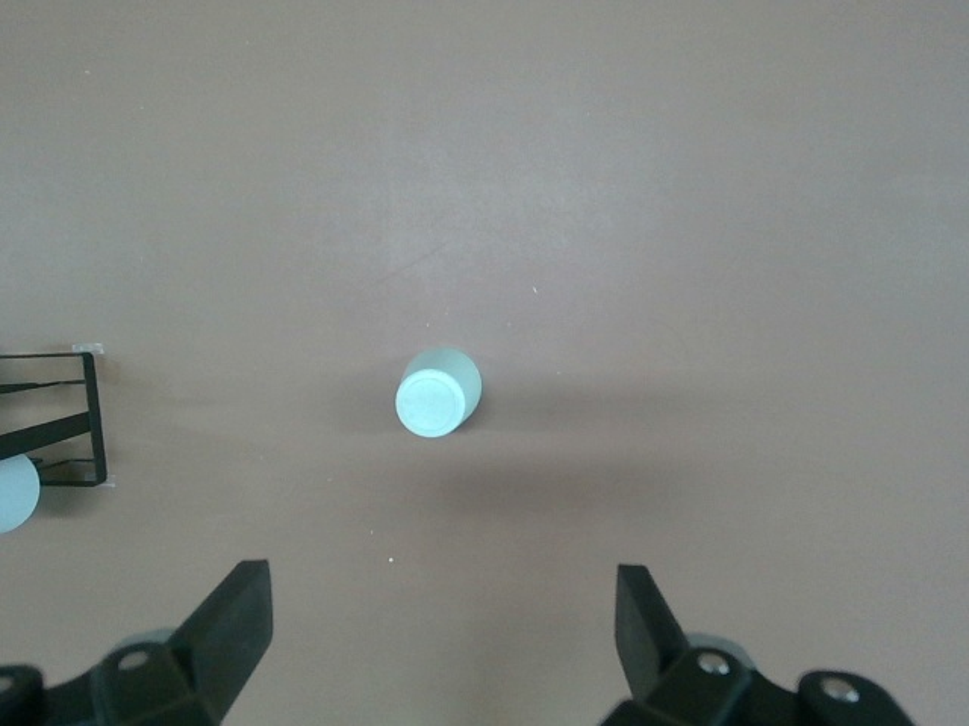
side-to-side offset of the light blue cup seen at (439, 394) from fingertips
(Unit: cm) Left by 2.5 cm.
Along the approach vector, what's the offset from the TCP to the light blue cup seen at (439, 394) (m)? 0.308 m.
